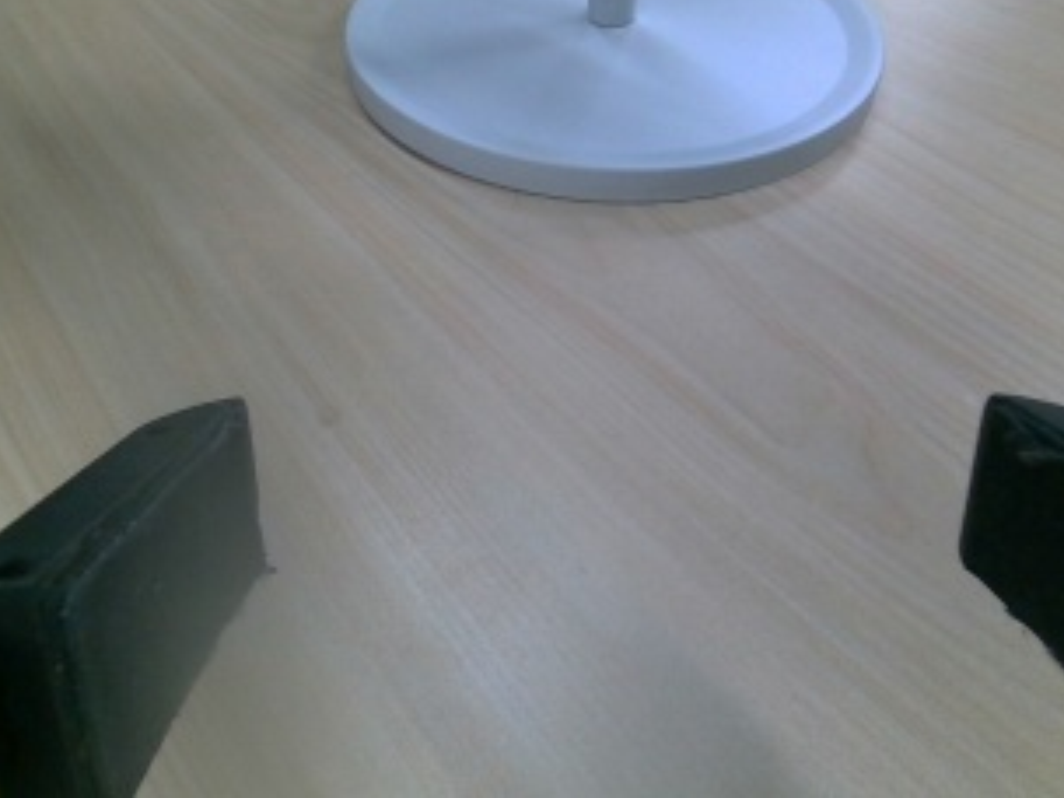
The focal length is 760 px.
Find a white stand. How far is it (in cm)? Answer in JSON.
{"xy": [596, 96], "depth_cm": 26.5}
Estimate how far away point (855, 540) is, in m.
0.17
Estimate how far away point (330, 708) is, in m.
0.14
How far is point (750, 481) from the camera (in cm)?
17.7
